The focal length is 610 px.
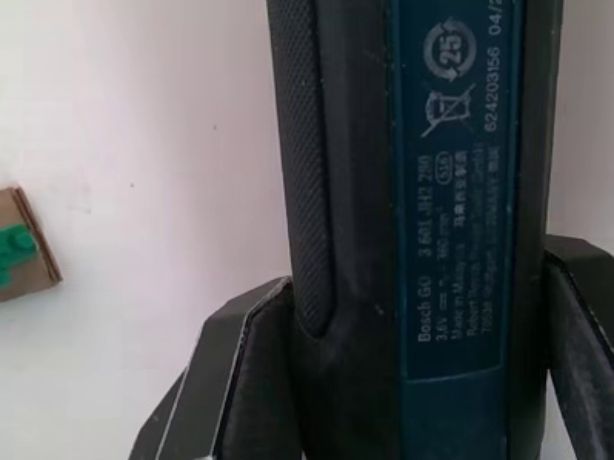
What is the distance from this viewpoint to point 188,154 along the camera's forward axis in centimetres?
11.3

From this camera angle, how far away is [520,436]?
8.1 centimetres

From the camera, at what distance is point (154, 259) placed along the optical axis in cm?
12.5

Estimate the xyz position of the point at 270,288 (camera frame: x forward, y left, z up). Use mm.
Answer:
(96, 6, -9)

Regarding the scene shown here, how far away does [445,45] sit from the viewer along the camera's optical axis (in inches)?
2.44

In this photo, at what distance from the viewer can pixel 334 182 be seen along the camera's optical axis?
68 millimetres

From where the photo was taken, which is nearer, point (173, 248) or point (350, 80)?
point (350, 80)

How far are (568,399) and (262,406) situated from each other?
0.039 metres

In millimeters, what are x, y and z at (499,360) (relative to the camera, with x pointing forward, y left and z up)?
(74, -25, -17)

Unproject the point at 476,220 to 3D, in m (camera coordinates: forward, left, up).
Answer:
(0.067, -0.019, 0.001)

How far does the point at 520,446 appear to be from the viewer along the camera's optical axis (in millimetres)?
82

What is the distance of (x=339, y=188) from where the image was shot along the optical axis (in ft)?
0.222

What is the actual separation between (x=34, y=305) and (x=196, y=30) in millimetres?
81

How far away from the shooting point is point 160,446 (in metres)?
0.065

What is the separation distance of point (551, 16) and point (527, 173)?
0.059 feet

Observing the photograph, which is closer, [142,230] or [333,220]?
[333,220]

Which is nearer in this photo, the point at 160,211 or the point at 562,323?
the point at 562,323

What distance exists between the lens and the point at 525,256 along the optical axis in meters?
0.071

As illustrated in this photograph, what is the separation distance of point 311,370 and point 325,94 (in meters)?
0.036
